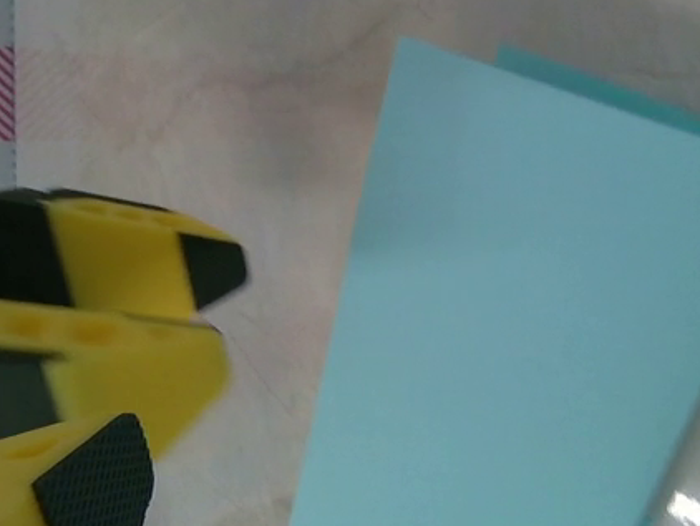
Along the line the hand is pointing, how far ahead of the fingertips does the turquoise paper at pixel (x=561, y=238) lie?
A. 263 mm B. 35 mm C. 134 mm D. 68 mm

D

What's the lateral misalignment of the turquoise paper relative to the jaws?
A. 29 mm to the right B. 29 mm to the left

A

